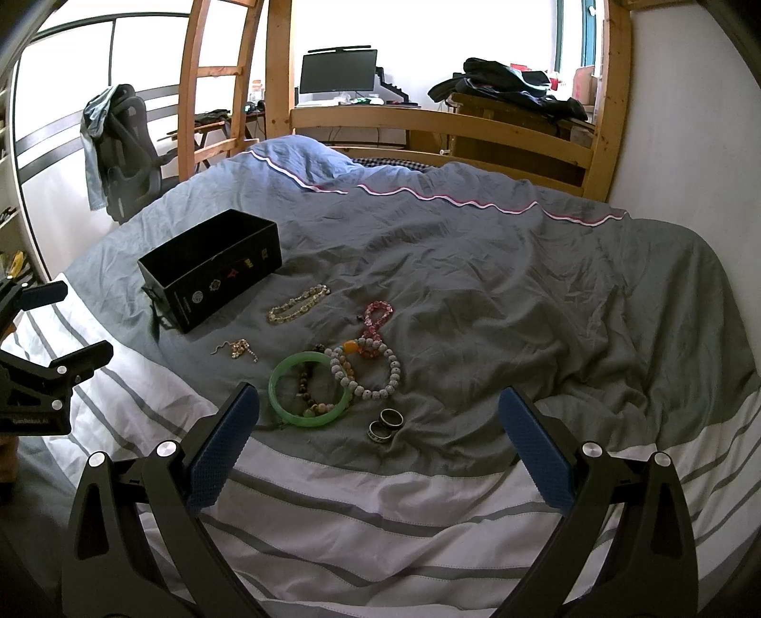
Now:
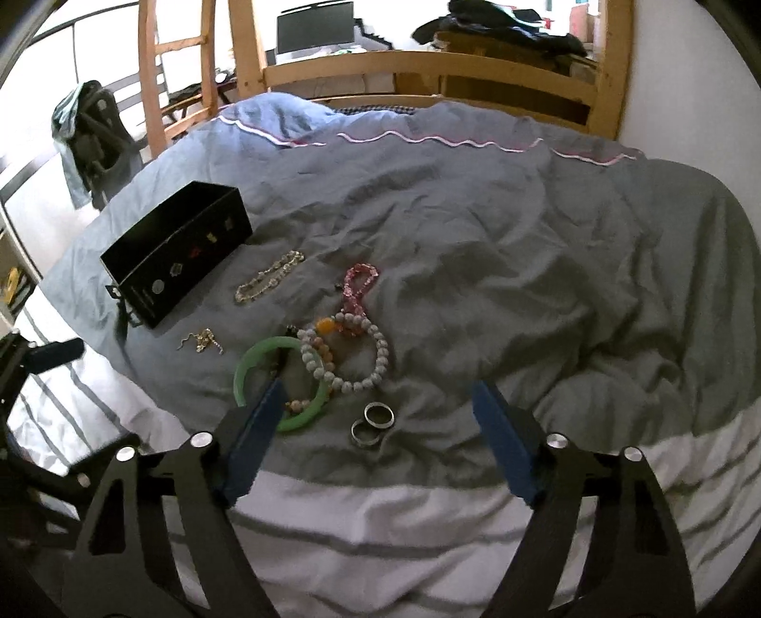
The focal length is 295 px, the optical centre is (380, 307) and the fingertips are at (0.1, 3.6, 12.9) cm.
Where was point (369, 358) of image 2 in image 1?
[384, 374]
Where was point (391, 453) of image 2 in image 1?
[399, 447]
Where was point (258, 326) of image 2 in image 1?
[289, 342]
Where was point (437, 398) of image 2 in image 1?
[437, 407]
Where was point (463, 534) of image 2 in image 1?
[458, 514]
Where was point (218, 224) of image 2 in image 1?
[255, 252]
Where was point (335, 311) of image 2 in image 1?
[357, 336]
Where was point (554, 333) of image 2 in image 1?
[533, 363]
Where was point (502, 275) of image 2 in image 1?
[492, 317]
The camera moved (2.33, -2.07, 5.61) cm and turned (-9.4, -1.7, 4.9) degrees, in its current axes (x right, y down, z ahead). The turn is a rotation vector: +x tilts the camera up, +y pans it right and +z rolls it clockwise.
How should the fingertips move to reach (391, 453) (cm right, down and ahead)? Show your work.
Same point in image 1: (399, 447)
Lens distortion: small
Corrected for the turn = (399, 447) rotated by (9.4, 1.7, -4.9) degrees = (416, 390)
Parallax in y = 390 - 453 = -63 px
Pixels from centre = 390 - 307 = 83 px
Depth = (focal length * move down - pixels from centre * move ahead) / parallax = (295 * (-2.07) - 83 * 5.61) / (-63) = (-610.65 - 465.63) / (-63) = -1076.28 / (-63) = 17.1 cm
Right of the camera ≈ 0.7 cm
Down from the camera ≈ 9.3 cm
Offset = (right, down, depth) - fingertips = (0.7, 9.3, 17.1) - (0.1, 3.6, 12.9) = (0.6, 5.7, 4.2) cm
Between the fingers? no
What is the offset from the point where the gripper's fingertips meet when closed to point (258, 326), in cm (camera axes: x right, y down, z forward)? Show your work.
Same point in image 1: (289, 342)
Lens distortion: too large to triangulate
Depth ≈ 23.6 cm
Right of the camera ≈ -10.4 cm
Down from the camera ≈ 1.6 cm
Offset = (right, down, depth) - fingertips = (-10.4, 1.6, 23.6) - (0.1, 3.6, 12.9) = (-10.5, -2.0, 10.7) cm
Between the fingers? no
